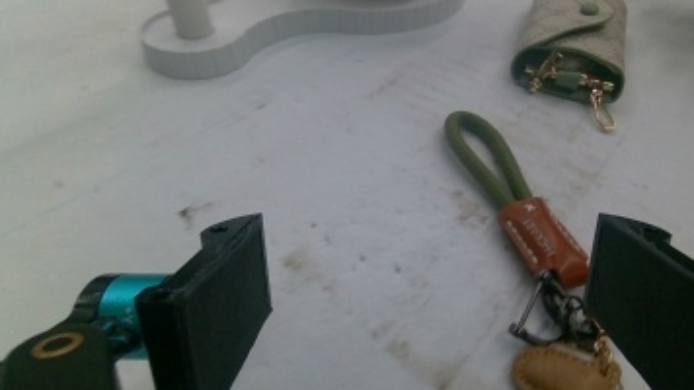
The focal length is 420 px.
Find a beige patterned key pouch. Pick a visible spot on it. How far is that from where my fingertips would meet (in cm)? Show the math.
Where the fingertips would meet: at (426, 262), depth ≈ 11.4 cm
Beige patterned key pouch: at (570, 61), depth ≈ 23.1 cm
Ahead = object depth − fingertip depth = 23.1 − 11.4 = 11.7 cm
Right of the fingertips ≈ 8.9 cm
Down from the fingertips ≈ -10.2 cm
Total distance = √(ahead² + right² + down²) = √(11.7² + 8.9² + (-10.2)²) = 17.9 cm
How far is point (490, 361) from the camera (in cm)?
14.1
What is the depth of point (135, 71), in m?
0.229
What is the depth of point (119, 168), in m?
0.183
